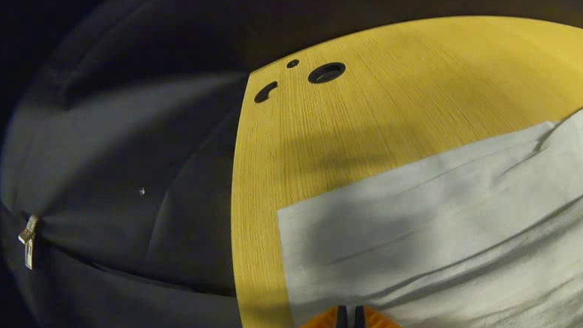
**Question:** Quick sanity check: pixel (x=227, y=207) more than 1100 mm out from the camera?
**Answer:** No.

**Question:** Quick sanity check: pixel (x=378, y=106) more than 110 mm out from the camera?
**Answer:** Yes.

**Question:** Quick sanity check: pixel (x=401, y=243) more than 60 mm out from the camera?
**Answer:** Yes.

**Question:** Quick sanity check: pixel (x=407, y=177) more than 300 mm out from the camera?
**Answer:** No.

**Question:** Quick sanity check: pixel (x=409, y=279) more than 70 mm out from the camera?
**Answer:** Yes.

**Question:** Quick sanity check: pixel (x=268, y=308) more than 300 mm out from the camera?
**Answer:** No.

